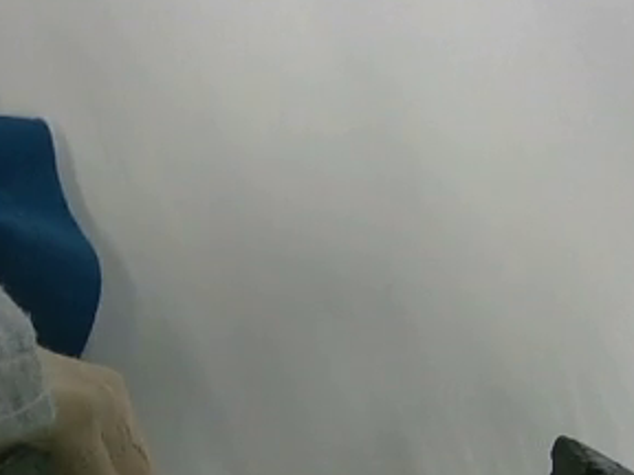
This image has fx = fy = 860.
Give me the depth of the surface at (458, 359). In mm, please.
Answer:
about 203 mm
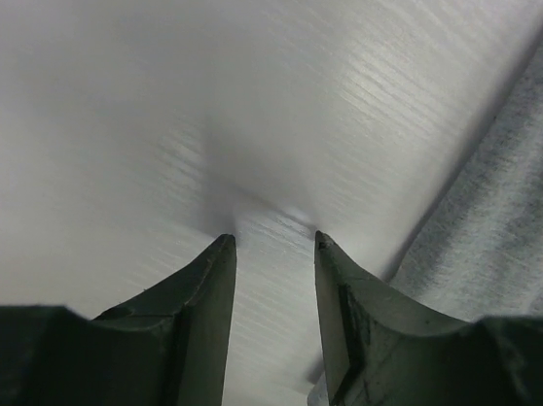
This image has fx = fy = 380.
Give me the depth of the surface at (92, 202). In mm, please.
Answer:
about 145 mm
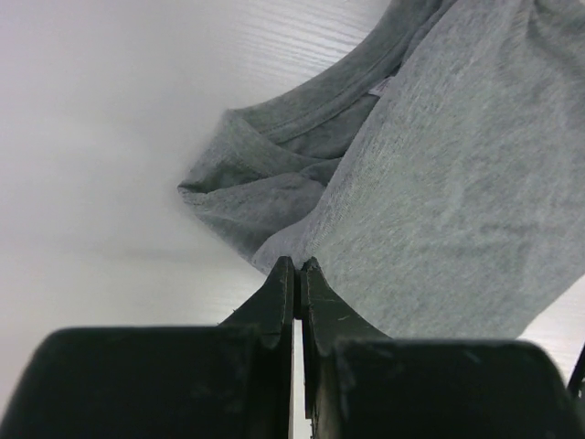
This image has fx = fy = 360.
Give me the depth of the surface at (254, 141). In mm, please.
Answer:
about 212 mm
